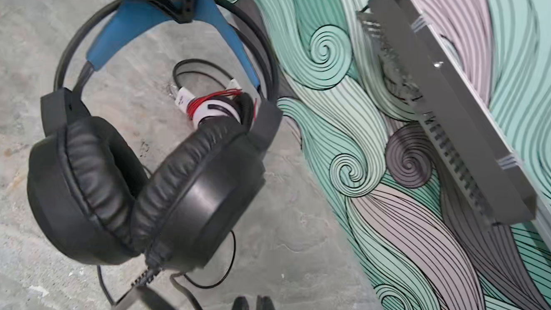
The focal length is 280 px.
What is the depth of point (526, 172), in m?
0.48
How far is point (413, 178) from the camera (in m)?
0.64
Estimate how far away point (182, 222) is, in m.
0.17
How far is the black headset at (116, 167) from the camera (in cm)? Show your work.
Actual size ≈ 14.9 cm
Edges: (29, 156), (261, 187)
Apparent size = √((261 − 29)² + (187 − 156)²) = 234 px
Depth = focal length × actual size ÷ apparent size = 280 × 14.9 ÷ 234 = 17.8 cm
